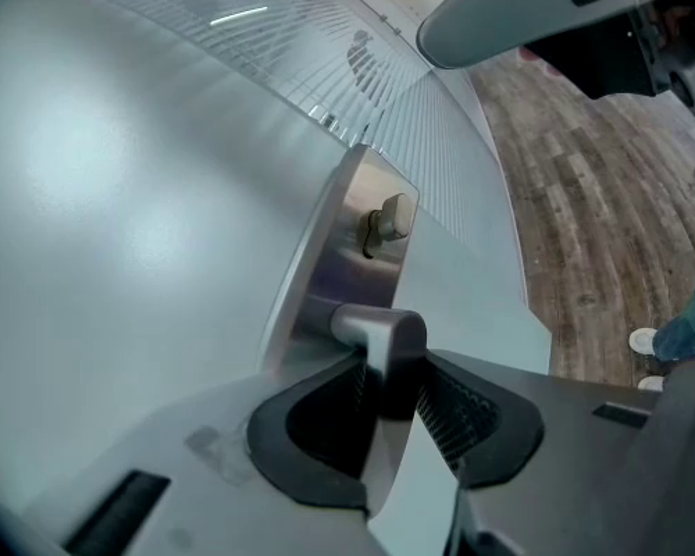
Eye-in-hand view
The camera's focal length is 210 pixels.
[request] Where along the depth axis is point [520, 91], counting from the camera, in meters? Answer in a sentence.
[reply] From the lens, point [520, 91] is about 1.031 m away.
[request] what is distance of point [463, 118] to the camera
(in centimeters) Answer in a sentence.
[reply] Point [463, 118] sits 81.5 cm from the camera.
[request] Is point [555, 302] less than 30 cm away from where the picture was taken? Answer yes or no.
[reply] No.
